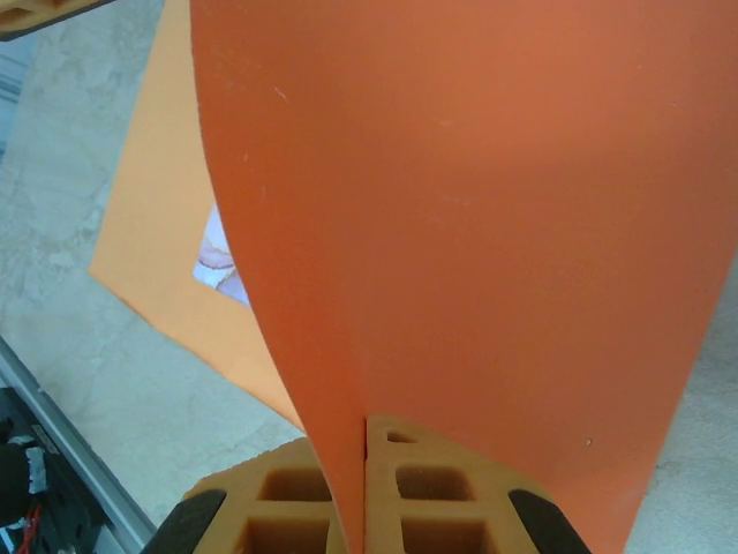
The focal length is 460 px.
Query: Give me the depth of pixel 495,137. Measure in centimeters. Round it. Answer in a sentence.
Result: The estimated depth of pixel 495,137 from the camera is 16 centimeters.
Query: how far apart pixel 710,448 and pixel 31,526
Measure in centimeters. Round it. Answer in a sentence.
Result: Going straight from pixel 710,448 to pixel 31,526 covers 45 centimeters.
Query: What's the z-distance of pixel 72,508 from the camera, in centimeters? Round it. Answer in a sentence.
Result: In camera coordinates, pixel 72,508 has a depth of 33 centimeters.
